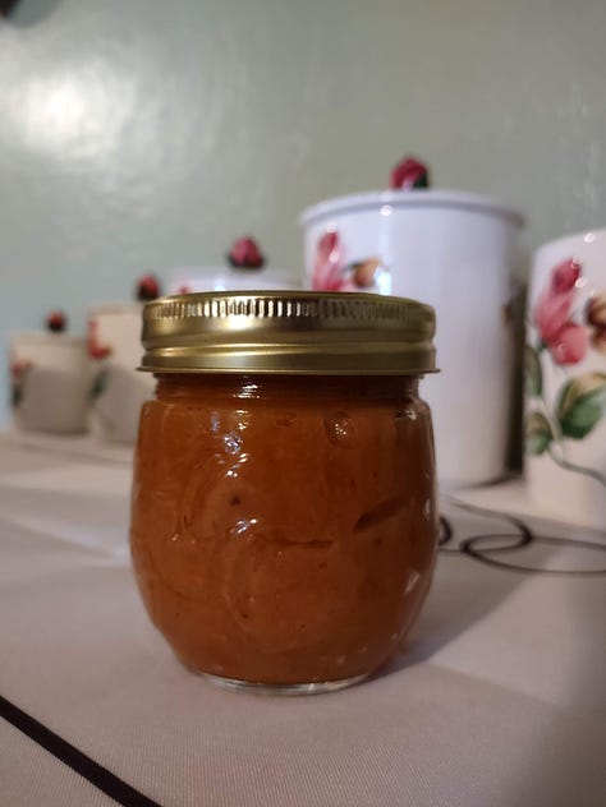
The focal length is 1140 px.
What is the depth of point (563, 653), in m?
0.330
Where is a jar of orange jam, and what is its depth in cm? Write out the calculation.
Position in the image: (284, 483)
Opposite edges: (280, 690), (292, 291)
Size in the image = sqrt((292 - 280)**2 + (690 - 291)**2) = 399 px
Actual size ~ 10.4 cm
Distance = focal length * actual size / size in the image = 1140 * 10.4 / 399 = 29.7 cm
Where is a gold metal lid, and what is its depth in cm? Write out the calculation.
Position in the image: (288, 332)
Opposite edges: (145, 332), (431, 335)
Size in the image = sqrt((431 - 145)**2 + (335 - 332)**2) = 286 px
Actual size ~ 7.4 cm
Distance = focal length * actual size / size in the image = 1140 * 7.4 / 286 = 29.5 cm
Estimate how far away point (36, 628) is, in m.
0.342
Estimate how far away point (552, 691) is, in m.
0.309
